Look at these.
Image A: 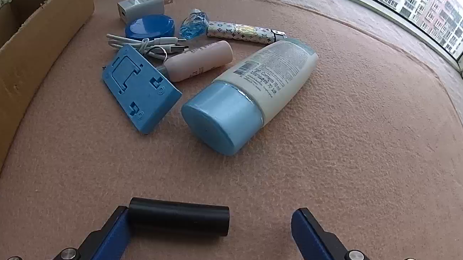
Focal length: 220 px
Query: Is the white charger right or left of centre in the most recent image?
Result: left
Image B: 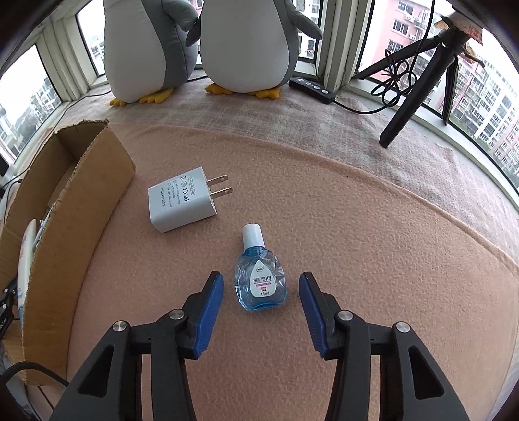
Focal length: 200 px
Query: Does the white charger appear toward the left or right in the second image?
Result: left
